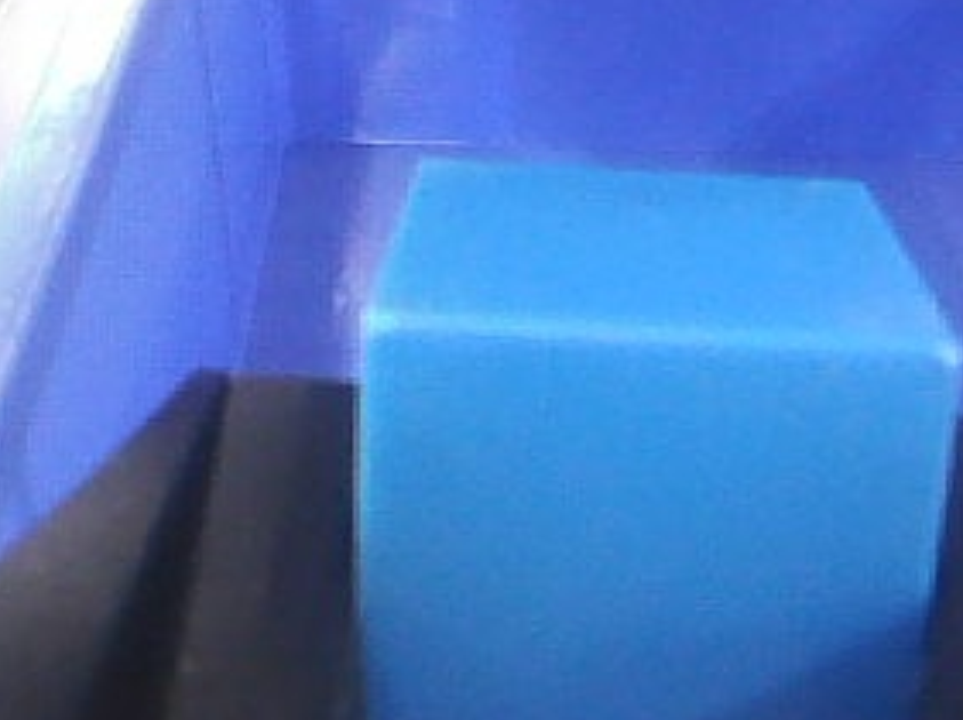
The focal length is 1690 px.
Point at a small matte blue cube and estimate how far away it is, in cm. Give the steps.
Pixel: (659, 402)
Opposite edges: (362, 496), (940, 521)
Span in the image = sqrt((940 - 362)^2 + (521 - 496)^2) = 579 px
Real span: about 3.3 cm
Distance from the camera = focal length * real span / span in the image = 1690 * 3.3 / 579 = 9.6 cm
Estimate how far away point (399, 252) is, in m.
0.10
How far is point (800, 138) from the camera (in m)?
0.67
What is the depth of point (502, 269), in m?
0.10
